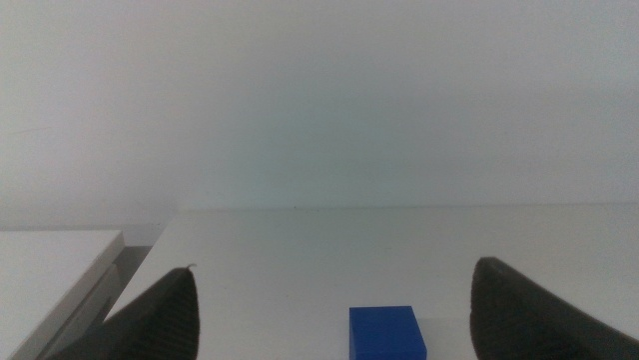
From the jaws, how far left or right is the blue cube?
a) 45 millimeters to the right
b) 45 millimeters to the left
a
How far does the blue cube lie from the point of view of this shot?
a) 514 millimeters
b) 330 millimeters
b
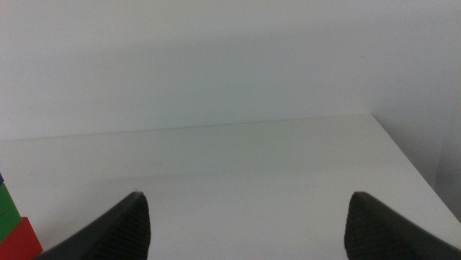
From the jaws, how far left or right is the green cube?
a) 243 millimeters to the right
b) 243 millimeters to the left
b
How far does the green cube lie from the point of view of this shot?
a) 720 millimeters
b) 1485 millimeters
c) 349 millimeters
c
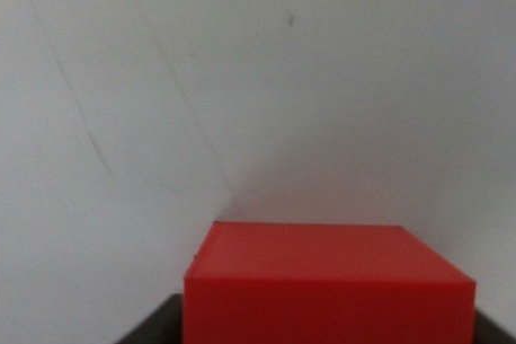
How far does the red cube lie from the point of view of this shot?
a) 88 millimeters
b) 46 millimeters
a
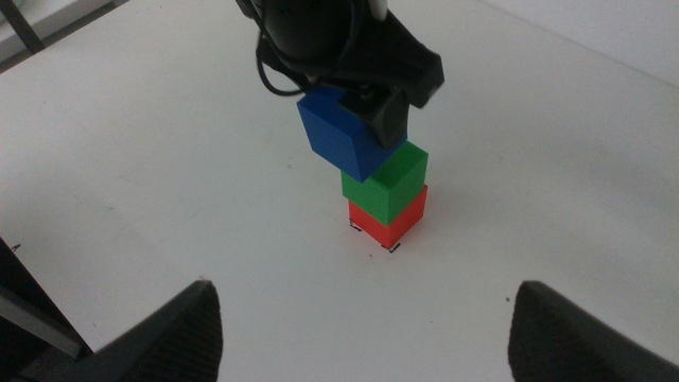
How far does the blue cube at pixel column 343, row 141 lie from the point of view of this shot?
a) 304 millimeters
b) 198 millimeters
a
